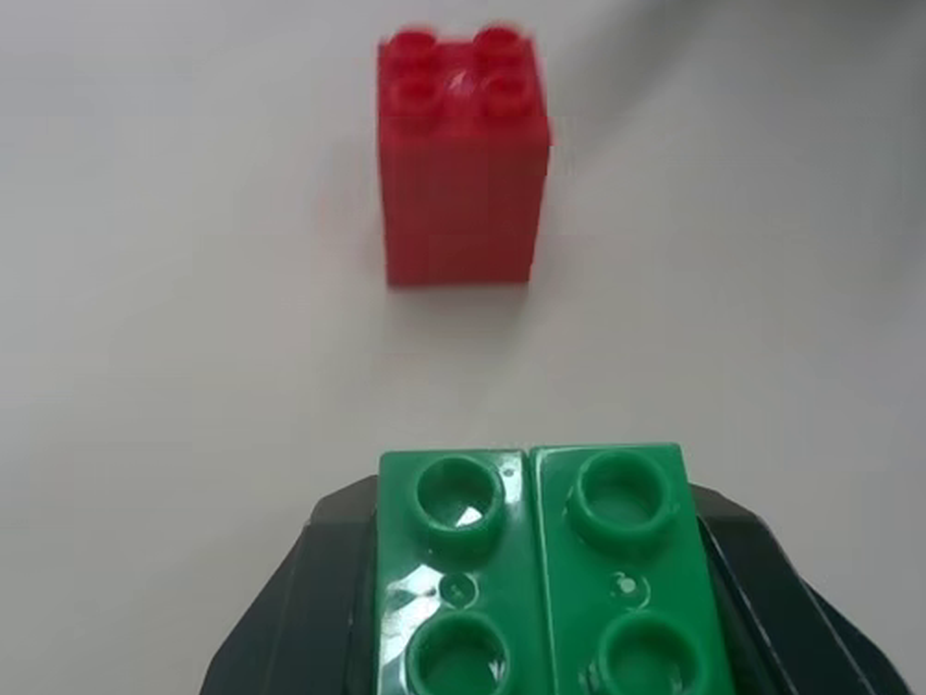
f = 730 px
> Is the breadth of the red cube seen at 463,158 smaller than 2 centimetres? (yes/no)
No.
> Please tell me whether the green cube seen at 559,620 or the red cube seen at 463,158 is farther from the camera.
The red cube.
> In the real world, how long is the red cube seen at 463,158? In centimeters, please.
Roughly 4.8 centimetres.
